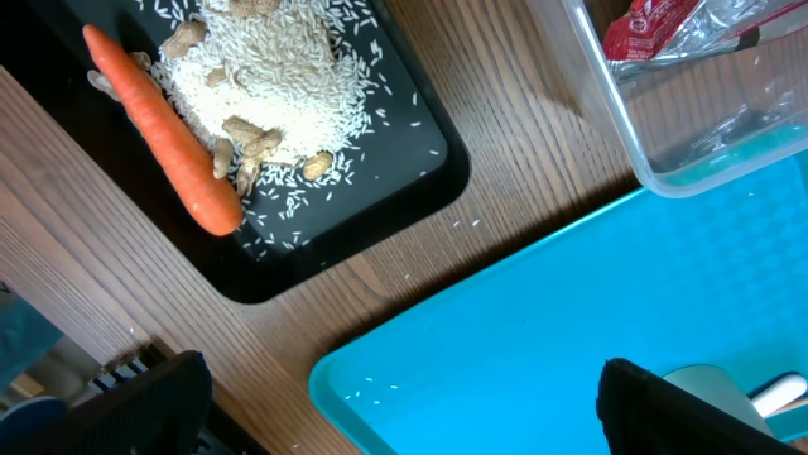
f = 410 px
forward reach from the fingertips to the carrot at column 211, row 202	7 inches
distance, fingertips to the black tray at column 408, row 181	8 inches
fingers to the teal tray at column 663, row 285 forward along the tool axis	7 inches
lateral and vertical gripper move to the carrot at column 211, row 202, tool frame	left: 5 inches, down: 1 inch
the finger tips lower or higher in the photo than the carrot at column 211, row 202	lower
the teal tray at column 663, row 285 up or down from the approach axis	down
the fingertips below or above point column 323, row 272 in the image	below
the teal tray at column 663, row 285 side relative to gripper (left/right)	right
